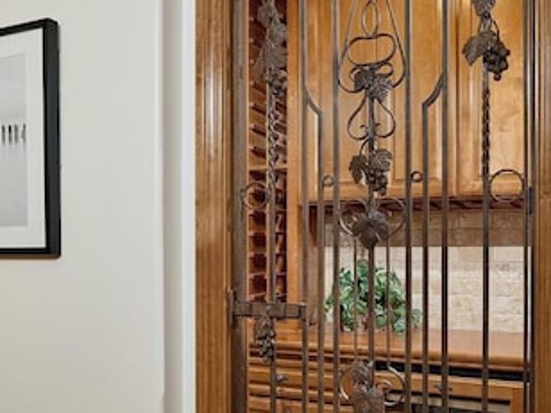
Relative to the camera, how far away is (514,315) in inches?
99.5

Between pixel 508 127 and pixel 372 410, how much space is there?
4.70 ft

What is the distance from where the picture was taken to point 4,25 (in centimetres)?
178

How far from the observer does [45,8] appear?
1.71 meters

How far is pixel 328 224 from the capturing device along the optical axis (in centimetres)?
283

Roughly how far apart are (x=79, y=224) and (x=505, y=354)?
1.29 metres

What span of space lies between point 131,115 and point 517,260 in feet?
6.02

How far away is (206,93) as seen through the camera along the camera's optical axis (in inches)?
61.4

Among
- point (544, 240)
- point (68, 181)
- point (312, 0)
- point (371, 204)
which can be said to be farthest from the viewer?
point (312, 0)

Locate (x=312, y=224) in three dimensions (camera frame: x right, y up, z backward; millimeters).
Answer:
(176, -89, -2855)

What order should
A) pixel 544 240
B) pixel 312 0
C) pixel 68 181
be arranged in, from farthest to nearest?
1. pixel 312 0
2. pixel 68 181
3. pixel 544 240

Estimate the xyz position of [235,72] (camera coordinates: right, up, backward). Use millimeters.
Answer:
(-98, 334, -1575)

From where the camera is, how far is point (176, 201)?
1.56 meters

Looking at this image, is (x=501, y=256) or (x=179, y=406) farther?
(x=501, y=256)

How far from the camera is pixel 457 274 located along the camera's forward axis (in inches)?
106

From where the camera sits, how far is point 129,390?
1.53 metres

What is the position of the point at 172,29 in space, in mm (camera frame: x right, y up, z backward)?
(-254, 439, -1584)

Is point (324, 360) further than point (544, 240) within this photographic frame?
Yes

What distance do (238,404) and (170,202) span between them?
0.54 m

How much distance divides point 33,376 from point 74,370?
0.15 m

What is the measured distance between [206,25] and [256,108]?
0.76 meters

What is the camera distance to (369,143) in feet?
4.62
